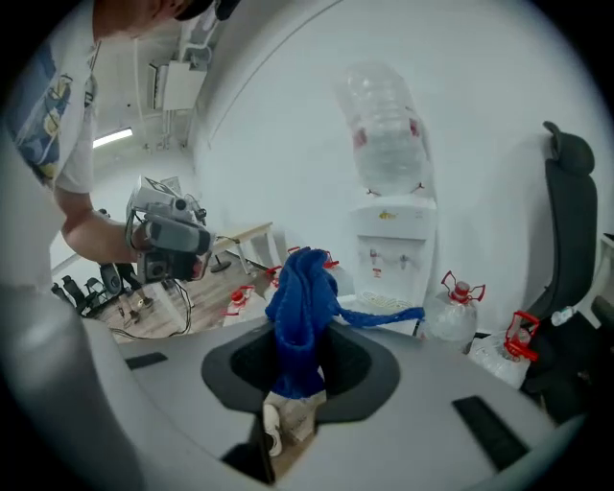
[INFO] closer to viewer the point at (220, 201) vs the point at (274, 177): the point at (274, 177)
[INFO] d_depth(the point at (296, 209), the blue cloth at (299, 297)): 100 cm
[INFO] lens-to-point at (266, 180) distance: 122 cm
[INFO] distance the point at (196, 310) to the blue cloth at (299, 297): 199 cm
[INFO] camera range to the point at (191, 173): 297 cm
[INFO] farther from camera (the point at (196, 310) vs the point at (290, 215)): the point at (196, 310)
